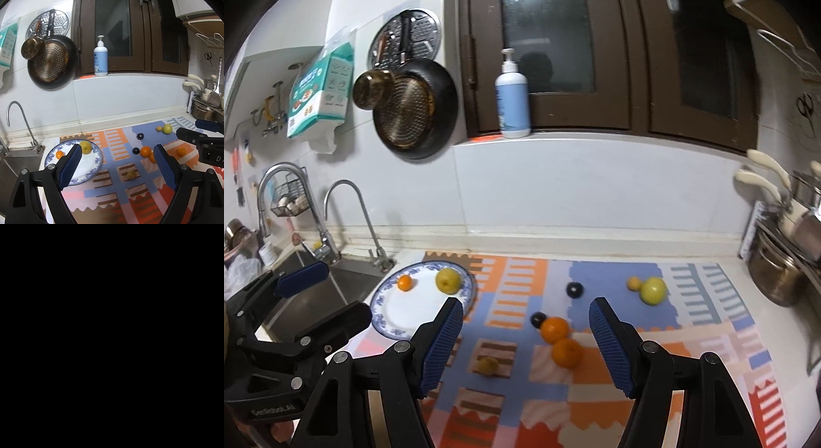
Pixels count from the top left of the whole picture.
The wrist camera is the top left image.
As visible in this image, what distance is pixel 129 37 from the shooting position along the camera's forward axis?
0.454 m

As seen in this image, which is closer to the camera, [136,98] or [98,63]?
[98,63]

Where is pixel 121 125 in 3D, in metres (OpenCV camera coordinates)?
(0.047, 0.066, 0.535)

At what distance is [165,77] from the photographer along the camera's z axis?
0.511 meters

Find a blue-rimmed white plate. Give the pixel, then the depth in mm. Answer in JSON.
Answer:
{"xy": [93, 173], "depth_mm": 276}

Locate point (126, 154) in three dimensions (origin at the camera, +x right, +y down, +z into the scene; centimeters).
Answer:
(5.0, 15.3, 35.8)

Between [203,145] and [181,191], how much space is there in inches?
2.48

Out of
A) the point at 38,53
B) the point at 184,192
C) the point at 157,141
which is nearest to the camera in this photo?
the point at 184,192

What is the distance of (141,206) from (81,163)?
0.237 m

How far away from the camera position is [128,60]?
1.634ft

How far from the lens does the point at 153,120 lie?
1.892ft

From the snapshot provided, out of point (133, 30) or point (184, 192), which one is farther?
point (133, 30)

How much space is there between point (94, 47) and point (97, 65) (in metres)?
0.112

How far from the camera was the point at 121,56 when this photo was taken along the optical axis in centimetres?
48.9

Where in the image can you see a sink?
(6,163)

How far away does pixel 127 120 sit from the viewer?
53.5cm

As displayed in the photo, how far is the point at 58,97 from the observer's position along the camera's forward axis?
421 mm

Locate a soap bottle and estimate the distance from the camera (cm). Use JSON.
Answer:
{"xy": [100, 58], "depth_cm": 40.7}

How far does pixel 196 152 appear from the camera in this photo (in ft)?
1.007

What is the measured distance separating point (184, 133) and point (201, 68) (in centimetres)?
80.1

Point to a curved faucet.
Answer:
(25, 119)
